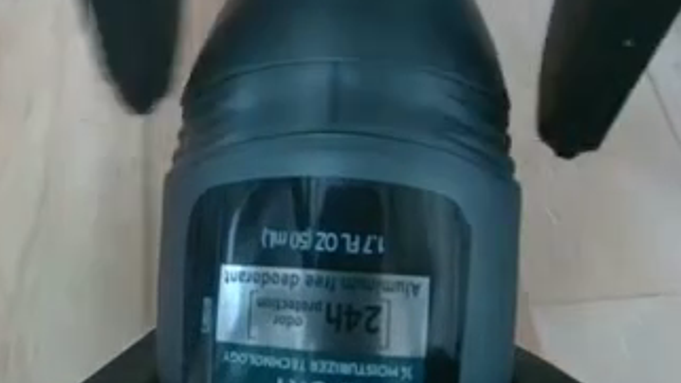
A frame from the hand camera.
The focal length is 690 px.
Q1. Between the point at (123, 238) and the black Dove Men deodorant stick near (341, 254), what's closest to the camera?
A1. the black Dove Men deodorant stick near (341, 254)

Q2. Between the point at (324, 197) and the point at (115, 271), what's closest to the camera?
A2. the point at (324, 197)

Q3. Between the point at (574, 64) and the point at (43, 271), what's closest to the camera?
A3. the point at (574, 64)

